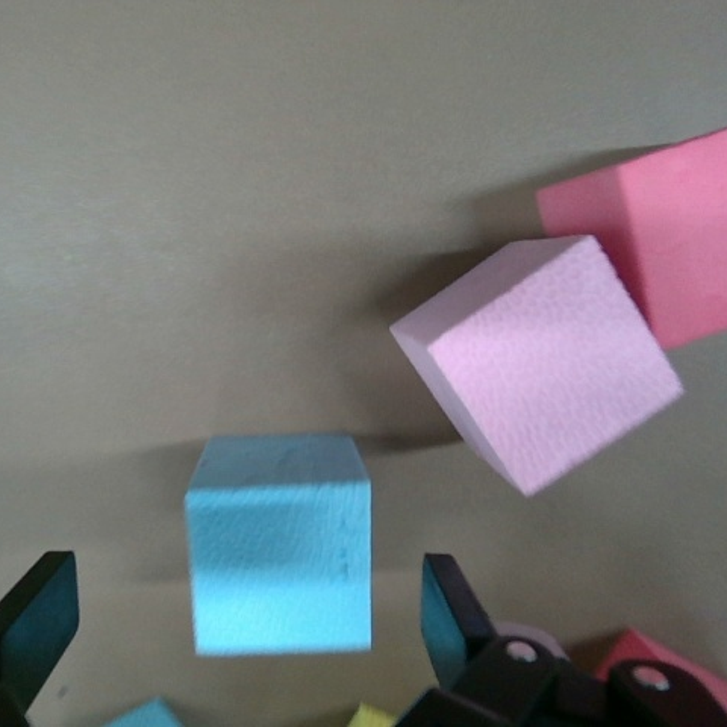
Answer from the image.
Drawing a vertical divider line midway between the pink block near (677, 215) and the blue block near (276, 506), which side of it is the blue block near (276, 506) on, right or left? left
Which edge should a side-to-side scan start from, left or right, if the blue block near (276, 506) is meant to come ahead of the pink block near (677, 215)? left
